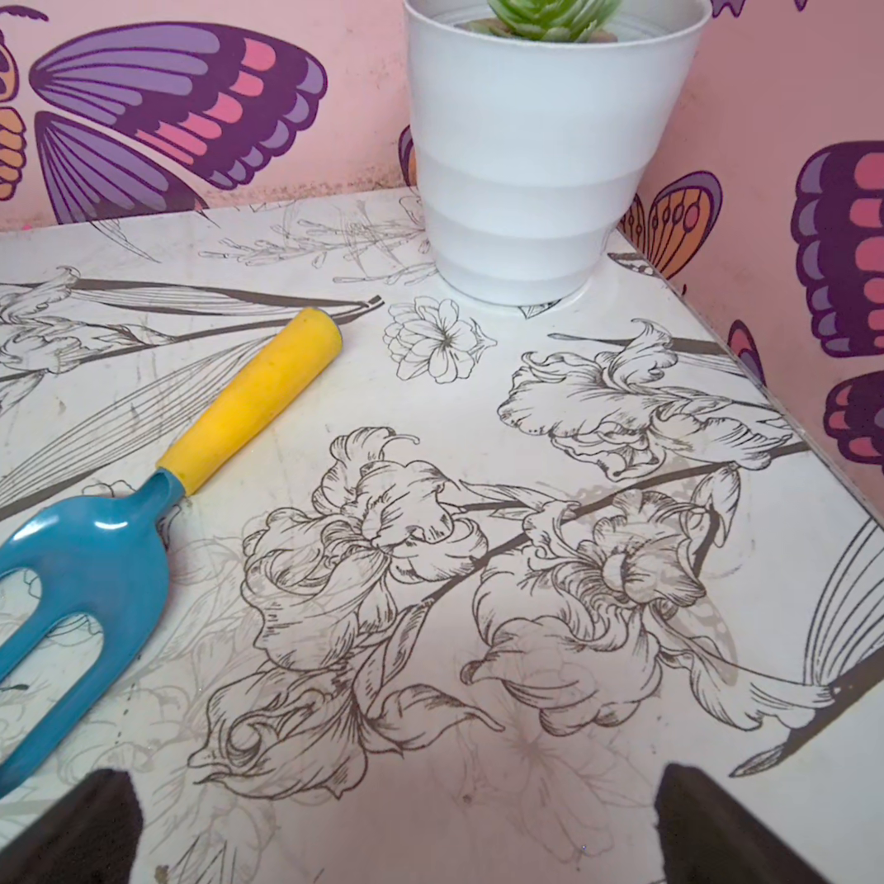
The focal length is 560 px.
**how far sideways is the yellow handle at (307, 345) from the tool tip
Tell me briefly.**
Looks like 4.1 cm to the left.

**Depth estimate for the yellow handle, please. Answer in a sentence.**
It's roughly 24.9 cm from the lens.

